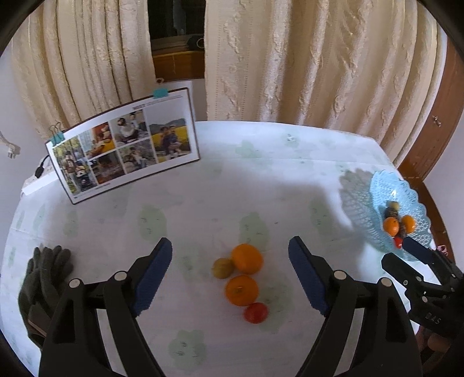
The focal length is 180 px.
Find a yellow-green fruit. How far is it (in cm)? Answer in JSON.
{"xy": [223, 267], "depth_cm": 20.1}
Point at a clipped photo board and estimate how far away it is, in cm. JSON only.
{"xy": [142, 138], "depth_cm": 27.6}
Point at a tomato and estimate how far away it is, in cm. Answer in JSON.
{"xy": [255, 313], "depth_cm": 16.6}
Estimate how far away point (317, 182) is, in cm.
32.2
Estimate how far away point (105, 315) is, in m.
0.16
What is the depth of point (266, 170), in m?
0.33
